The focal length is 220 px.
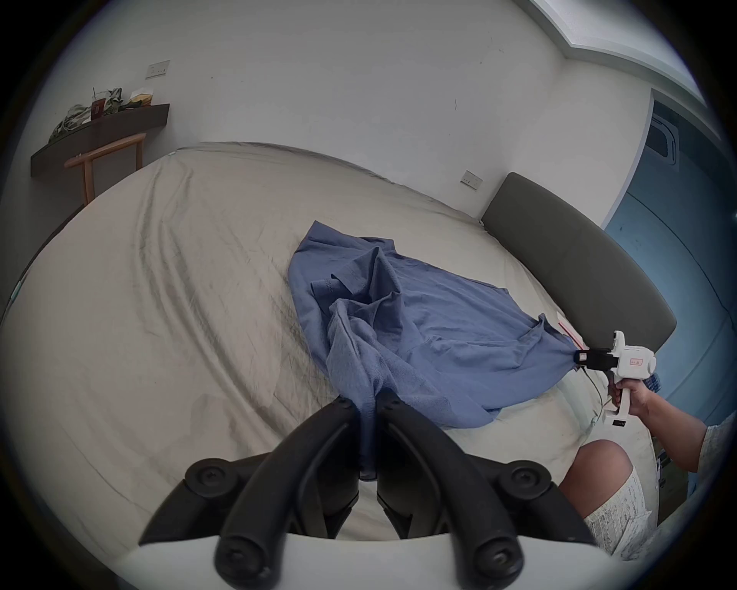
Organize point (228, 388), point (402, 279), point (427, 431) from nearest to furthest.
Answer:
1. point (427, 431)
2. point (228, 388)
3. point (402, 279)

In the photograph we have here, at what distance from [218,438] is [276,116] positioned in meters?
1.327

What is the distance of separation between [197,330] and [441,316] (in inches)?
15.25

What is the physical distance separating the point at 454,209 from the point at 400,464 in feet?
5.474

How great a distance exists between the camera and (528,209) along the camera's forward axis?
1.098 meters

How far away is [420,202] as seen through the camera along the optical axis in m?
1.075

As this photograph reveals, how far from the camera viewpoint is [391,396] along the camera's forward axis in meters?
0.097

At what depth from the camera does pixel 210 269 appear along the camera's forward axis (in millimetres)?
267

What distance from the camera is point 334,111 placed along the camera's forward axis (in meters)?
0.883

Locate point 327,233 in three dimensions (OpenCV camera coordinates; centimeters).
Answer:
(-7.8, -11.7, 39.4)

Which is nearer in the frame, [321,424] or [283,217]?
[321,424]

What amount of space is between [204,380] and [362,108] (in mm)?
1320

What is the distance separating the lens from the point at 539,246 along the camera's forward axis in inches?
40.39

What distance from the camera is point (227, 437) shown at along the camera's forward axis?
0.142 metres

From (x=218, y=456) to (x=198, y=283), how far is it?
0.726 feet

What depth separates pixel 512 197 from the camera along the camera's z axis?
47.84 inches

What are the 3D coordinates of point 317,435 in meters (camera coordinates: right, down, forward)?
(-0.018, 0.050, 0.066)

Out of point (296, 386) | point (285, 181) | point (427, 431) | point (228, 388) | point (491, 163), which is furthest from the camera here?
point (491, 163)

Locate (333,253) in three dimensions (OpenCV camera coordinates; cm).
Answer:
(-6.4, -7.7, 38.5)

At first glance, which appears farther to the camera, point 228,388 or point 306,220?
point 306,220

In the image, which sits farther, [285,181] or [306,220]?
[285,181]

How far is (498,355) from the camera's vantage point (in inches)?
13.92

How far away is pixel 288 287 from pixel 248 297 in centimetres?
6.3
